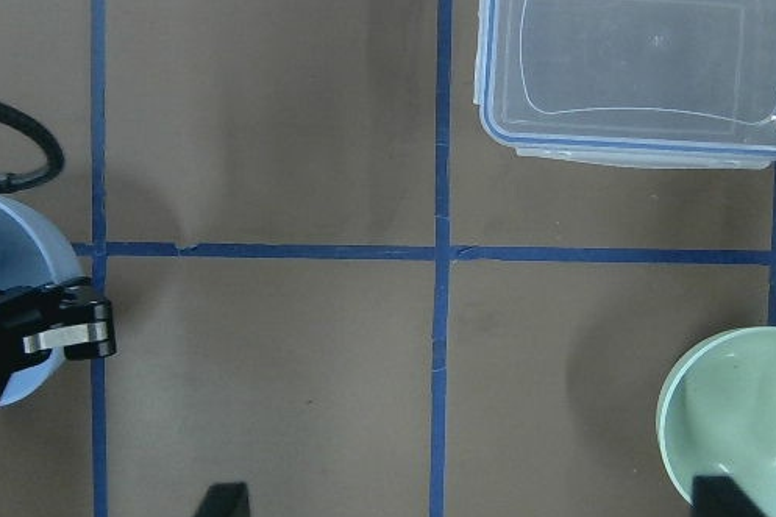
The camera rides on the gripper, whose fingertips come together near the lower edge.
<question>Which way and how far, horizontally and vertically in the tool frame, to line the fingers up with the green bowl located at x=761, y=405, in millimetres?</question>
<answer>236 mm right / 97 mm down</answer>
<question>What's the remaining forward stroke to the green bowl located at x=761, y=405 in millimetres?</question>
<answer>about 347 mm</answer>
